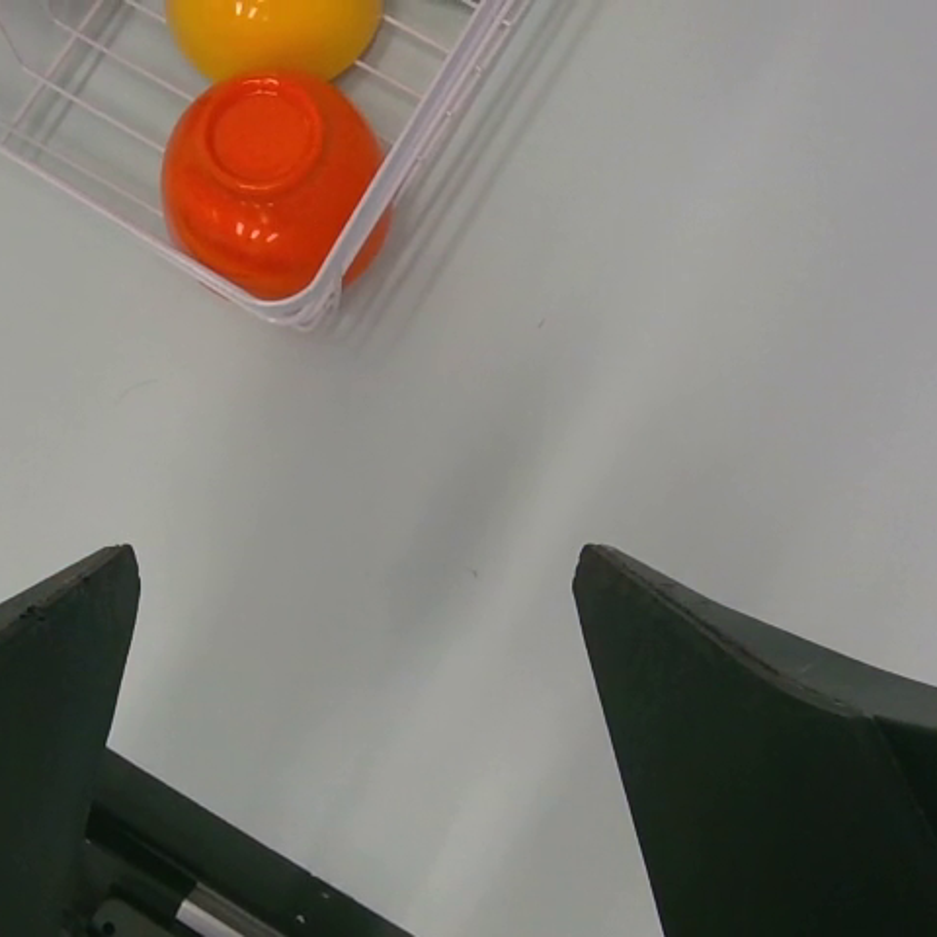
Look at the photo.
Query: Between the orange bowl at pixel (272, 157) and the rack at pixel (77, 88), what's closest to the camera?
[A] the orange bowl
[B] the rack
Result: A
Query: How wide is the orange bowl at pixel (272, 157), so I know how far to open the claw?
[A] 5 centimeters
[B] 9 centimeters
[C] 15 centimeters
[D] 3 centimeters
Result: B
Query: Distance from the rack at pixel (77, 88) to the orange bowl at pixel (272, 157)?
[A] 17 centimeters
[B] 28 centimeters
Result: A
